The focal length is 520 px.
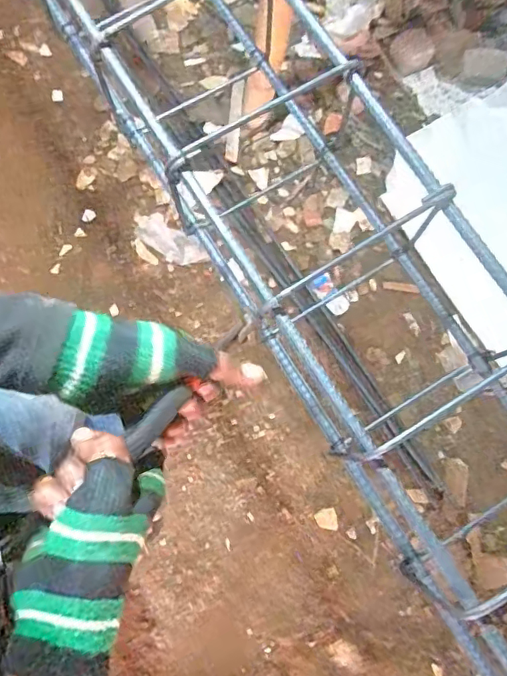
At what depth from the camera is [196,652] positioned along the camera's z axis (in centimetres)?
118.1

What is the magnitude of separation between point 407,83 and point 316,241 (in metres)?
0.577

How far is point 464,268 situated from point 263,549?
863 millimetres

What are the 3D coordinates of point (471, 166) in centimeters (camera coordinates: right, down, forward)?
(62.2, -49.0, 149.5)

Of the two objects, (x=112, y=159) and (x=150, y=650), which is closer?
(x=150, y=650)

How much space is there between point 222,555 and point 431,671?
1.789 feet

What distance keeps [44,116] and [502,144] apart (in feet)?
4.239

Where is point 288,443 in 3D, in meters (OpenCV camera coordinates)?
(0.086, 0.259, 1.286)

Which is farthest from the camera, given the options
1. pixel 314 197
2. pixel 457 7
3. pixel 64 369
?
pixel 457 7

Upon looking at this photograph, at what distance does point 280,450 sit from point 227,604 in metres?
0.369

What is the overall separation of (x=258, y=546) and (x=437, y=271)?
0.824m

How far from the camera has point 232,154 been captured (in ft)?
4.785

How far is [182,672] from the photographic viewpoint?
1165mm

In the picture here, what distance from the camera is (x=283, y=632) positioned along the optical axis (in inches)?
47.35

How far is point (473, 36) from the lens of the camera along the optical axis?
1.600 m

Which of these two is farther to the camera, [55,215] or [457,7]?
[457,7]

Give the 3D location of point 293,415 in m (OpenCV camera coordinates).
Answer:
(0.098, 0.193, 1.294)

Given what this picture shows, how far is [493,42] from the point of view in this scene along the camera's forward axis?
1.584m

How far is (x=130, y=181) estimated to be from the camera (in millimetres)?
1434

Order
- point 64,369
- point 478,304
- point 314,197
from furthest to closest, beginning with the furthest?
point 314,197 → point 478,304 → point 64,369

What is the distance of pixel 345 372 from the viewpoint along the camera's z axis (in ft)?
4.542

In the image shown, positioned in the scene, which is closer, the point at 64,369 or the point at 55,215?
the point at 64,369

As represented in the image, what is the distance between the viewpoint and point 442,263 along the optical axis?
1368mm
